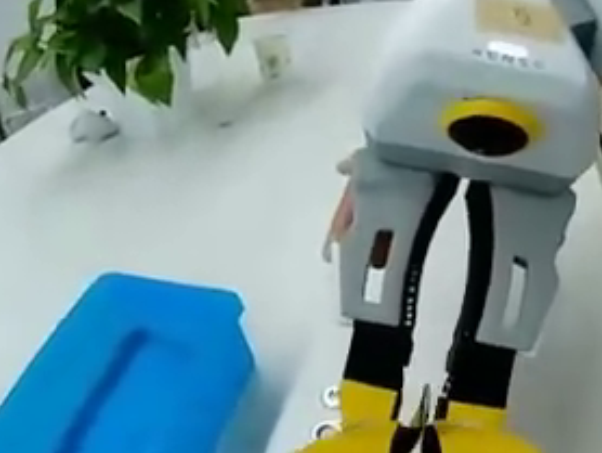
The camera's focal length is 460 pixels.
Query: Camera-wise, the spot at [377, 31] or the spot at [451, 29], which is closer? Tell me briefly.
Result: The spot at [451, 29] is closer to the camera.
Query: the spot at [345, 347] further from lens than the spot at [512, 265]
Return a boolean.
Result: true
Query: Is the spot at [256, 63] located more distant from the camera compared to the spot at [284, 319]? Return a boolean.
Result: true
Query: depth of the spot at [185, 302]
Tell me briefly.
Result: 279 mm, roughly.
